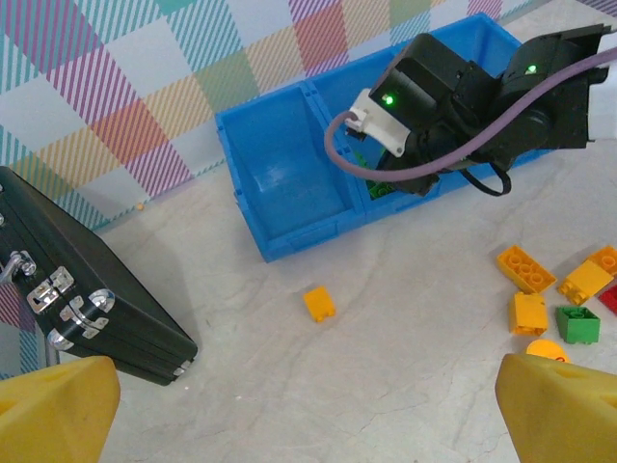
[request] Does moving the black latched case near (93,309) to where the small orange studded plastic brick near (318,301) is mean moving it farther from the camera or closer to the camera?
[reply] Farther.
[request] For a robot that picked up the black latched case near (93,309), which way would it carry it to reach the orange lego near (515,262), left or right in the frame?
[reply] Right.
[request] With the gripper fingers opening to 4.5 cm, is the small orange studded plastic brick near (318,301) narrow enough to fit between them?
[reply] Yes.
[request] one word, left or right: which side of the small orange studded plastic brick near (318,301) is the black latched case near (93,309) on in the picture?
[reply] Left.
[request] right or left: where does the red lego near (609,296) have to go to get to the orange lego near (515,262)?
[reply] Left.
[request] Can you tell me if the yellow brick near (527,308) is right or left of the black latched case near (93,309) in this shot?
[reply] Right.
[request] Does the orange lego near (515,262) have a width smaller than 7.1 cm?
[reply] Yes.
